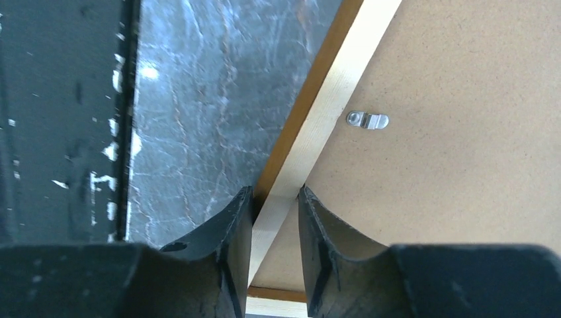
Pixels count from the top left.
[request] The gripper must shift which way to line up with the small metal clip, left or right?
[reply] right
[request] From where this photo was taken, how far away is the small metal clip?
[reply] 14.1 cm
